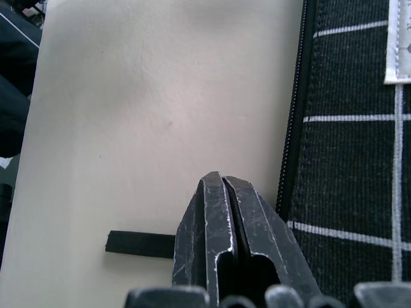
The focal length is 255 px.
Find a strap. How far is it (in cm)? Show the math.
Position in the image: (138, 244)
Opposite edges: (139, 256), (141, 232)
Apparent size = sqrt((141 - 139)**2 + (256 - 232)**2) = 24 px
Actual size ~ 1.1 cm
Distance = focal length * actual size / apparent size = 255 * 1.1 / 24 = 11.7 cm
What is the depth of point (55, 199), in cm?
15.5
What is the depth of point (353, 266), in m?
0.09
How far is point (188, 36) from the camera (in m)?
0.17
